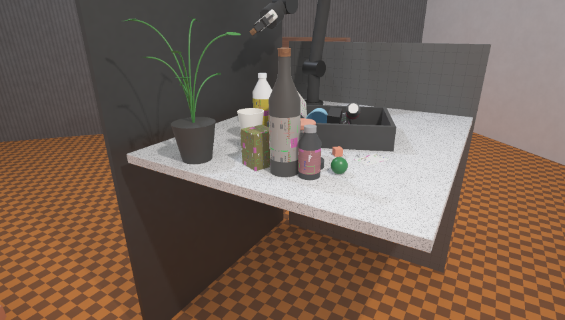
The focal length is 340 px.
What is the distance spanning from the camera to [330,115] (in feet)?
3.462

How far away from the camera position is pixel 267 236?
6.335 ft

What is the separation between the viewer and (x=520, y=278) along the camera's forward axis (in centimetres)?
159.6

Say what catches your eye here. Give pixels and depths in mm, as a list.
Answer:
- card (371, 159): 936 mm
- bottle (309, 154): 791 mm
- ball (339, 165): 823 mm
- box (255, 147): 846 mm

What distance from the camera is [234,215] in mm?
1635

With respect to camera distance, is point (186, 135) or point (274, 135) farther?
point (186, 135)

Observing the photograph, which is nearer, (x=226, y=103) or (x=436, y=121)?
(x=436, y=121)

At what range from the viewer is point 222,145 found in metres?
1.065

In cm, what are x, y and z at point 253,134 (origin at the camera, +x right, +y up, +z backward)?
(-7.2, 6.3, -83.4)

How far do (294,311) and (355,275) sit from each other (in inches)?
14.61

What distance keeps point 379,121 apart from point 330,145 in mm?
298

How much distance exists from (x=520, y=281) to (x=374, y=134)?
3.987ft

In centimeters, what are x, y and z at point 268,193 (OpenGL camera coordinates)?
(-3.2, -7.4, -75.6)

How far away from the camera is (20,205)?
2.288 metres

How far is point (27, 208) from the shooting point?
2253mm

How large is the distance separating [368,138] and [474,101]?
24.91 inches

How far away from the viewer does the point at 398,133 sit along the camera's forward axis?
1.161 metres

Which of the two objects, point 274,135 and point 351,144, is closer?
point 274,135
